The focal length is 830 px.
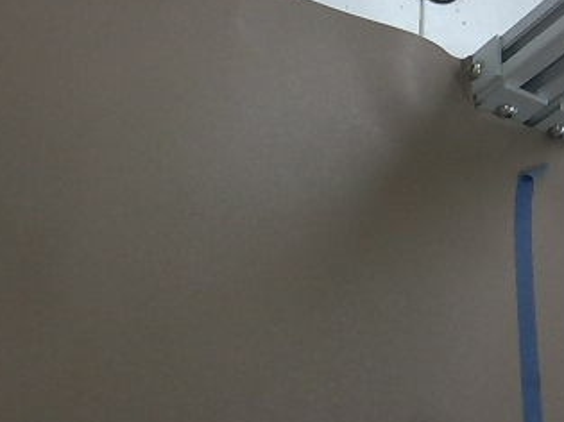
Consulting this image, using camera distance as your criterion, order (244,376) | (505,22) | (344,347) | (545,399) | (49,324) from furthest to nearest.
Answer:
(505,22), (545,399), (344,347), (244,376), (49,324)

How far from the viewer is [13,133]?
0.31 meters

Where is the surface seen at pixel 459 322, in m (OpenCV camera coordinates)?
(0.076, 0.048, 0.369)

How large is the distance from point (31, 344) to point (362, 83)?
0.20 meters

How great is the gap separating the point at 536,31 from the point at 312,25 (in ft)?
0.35

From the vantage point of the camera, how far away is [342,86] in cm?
39.5

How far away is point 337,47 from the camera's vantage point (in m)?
0.40

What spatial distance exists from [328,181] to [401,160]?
4.4 cm

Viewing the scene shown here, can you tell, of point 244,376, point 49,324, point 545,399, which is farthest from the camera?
point 545,399

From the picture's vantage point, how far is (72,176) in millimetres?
315

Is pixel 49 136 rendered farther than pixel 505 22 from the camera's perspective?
No

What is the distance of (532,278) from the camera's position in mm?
398

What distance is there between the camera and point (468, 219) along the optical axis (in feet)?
1.30

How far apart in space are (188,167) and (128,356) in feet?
0.27

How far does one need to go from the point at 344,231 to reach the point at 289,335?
5.6cm

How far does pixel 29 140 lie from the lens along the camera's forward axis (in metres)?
0.31

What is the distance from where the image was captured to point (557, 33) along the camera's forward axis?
0.38 meters

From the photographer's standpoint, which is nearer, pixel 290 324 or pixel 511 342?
pixel 290 324

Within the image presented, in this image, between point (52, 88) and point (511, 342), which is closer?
point (52, 88)

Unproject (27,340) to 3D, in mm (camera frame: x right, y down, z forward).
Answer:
(-86, 44, 284)

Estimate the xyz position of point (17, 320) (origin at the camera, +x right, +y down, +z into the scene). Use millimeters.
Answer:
(-91, 38, 286)

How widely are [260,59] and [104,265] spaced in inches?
5.02

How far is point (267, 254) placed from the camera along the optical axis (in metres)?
0.34
